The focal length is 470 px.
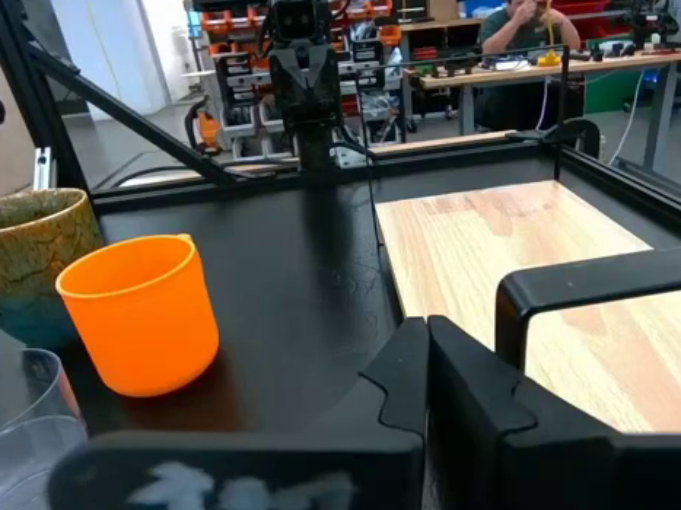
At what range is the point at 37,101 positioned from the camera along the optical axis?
64.6 cm

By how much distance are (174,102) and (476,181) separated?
503.2cm

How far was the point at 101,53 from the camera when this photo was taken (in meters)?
4.503

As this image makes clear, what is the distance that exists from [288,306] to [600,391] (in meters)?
0.259

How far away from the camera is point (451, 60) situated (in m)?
2.310

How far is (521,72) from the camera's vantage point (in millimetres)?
2066

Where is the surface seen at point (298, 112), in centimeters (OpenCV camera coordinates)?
(-5.9, -20.4, 68.2)

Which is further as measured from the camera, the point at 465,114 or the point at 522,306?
the point at 465,114

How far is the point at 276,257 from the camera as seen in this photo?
0.509 m

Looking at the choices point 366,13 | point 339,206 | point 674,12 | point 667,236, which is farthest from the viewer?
point 674,12

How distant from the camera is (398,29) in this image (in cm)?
202.5

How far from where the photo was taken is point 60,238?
0.368 m

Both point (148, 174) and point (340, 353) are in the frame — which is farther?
point (148, 174)

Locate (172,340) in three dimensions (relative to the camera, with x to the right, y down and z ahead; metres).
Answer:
(-0.109, 0.056, 0.319)

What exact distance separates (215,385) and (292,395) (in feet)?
0.195

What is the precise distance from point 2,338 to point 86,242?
130 mm

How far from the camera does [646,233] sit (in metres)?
0.442

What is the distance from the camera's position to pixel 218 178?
715 mm

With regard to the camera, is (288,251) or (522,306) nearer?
(522,306)

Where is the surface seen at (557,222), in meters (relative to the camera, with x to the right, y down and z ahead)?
(0.195, -0.029, 0.408)

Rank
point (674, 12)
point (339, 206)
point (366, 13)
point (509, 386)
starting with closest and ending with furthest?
point (509, 386)
point (339, 206)
point (366, 13)
point (674, 12)

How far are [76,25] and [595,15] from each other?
4.356 m
